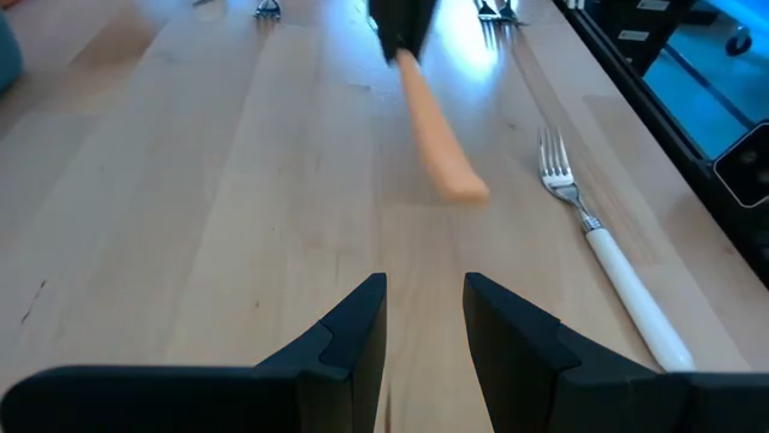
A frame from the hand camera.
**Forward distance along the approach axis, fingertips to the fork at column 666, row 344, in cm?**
6.5 centimeters

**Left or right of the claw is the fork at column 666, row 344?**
right

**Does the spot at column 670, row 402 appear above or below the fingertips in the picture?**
below

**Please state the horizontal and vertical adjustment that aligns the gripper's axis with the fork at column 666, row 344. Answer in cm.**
right 13.0 centimeters, then down 7.0 centimeters

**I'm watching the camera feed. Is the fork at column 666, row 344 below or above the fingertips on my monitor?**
below

